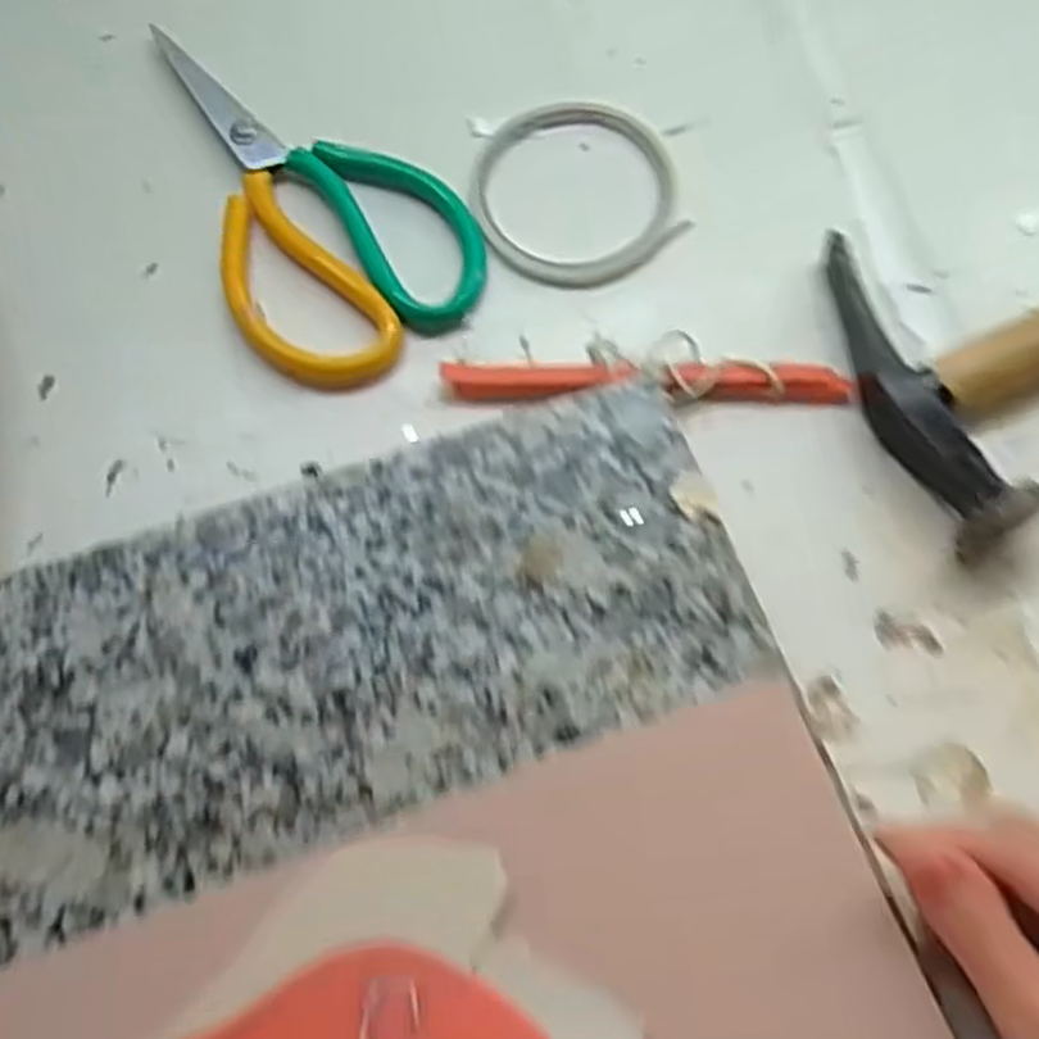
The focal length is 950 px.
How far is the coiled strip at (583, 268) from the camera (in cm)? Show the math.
Edge pixels: (468, 195), (676, 195)
Actual size: about 8.9 cm
Size in pixels = 676 - 468 = 208 px
Distance = focal length * actual size / size in pixels = 950 * 8.9 / 208 = 40.6 cm
